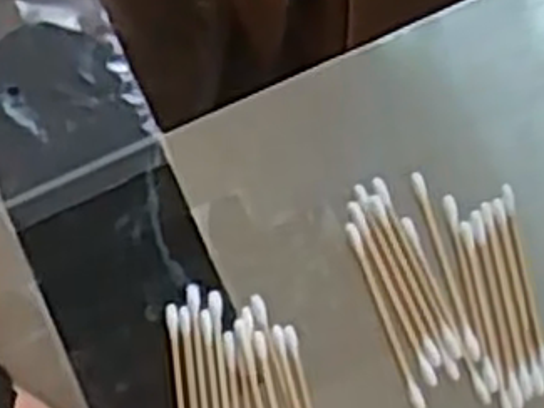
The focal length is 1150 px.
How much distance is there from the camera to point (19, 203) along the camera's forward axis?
1.419 feet

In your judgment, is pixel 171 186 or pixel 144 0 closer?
pixel 171 186

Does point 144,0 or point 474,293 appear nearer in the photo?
point 474,293

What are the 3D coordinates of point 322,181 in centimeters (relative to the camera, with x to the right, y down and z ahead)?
(1.9, -0.9, 43.8)

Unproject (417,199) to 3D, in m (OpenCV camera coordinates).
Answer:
(0.055, -0.002, 0.433)

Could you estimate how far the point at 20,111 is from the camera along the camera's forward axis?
443 millimetres

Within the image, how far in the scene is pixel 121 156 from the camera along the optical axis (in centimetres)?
43.7

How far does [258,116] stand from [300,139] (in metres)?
0.019

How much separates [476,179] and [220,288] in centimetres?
10.5

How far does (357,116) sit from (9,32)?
143mm

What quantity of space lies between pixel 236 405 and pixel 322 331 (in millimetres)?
40

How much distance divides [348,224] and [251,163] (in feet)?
0.147

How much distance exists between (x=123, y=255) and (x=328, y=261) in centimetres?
7.6

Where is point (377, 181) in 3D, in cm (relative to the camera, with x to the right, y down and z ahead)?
(4.0, -0.9, 43.4)

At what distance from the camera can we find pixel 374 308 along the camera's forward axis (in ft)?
1.379

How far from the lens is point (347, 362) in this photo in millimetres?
416

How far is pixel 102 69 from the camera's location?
451 mm

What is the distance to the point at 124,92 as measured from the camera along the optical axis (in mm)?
448

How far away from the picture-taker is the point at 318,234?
431 mm

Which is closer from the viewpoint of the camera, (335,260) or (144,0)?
(335,260)

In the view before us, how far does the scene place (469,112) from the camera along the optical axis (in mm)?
446
